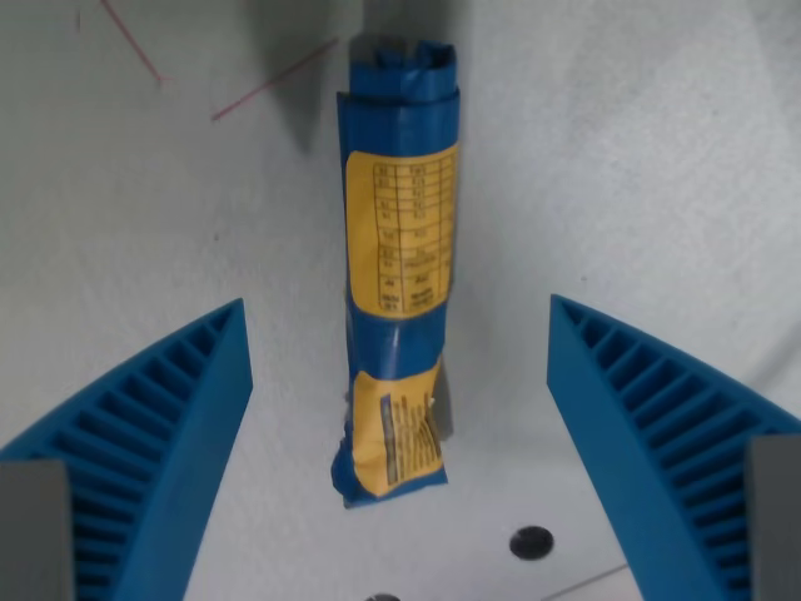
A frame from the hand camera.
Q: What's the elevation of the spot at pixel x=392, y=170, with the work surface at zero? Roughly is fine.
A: Its height is 3cm.
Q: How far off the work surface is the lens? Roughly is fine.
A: The camera is at 24cm.
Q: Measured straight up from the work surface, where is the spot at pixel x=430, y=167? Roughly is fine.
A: It's 3cm up.
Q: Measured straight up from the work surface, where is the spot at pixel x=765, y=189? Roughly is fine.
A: Its height is 0cm.
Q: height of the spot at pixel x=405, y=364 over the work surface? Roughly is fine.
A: Its height is 3cm.
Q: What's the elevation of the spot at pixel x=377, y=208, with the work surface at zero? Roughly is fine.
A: Its height is 3cm.
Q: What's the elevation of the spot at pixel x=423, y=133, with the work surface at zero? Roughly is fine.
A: Its height is 4cm.
